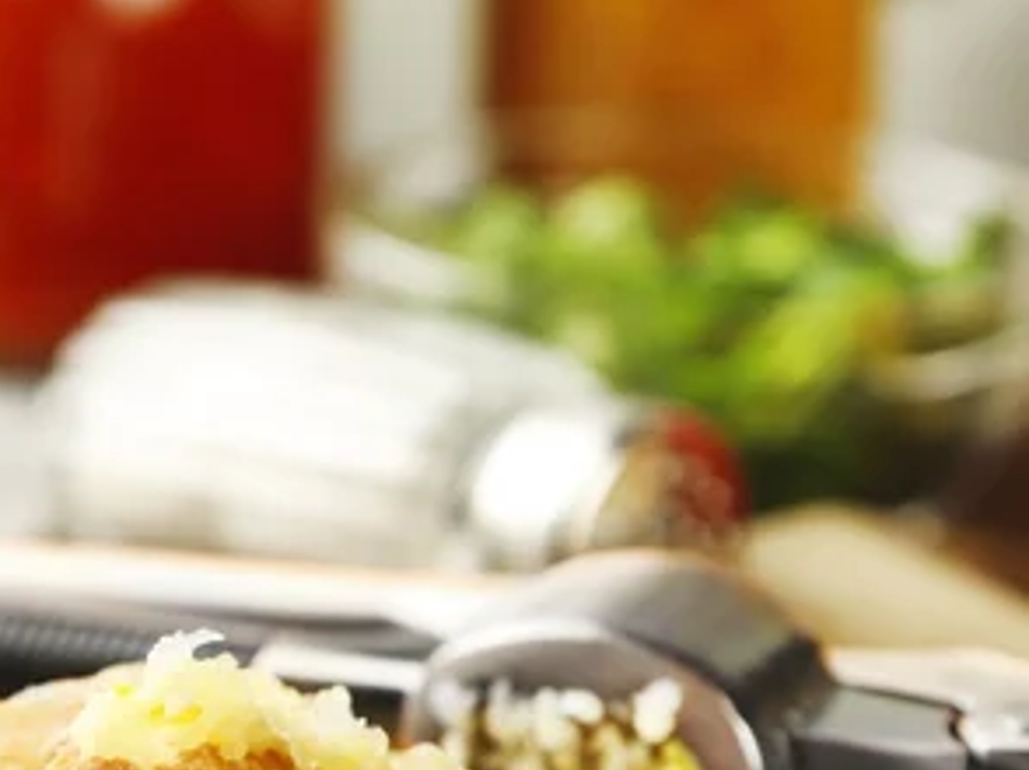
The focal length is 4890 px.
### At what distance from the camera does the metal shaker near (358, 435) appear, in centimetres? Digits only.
54.0

